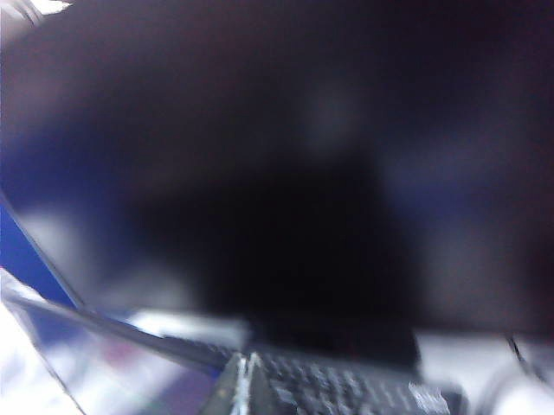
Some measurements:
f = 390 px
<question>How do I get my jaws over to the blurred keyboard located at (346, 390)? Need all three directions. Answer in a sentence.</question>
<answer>The gripper-frame move from the fingertips to the blurred keyboard located at (346, 390) is 71 mm to the right, 292 mm down and 186 mm forward.</answer>
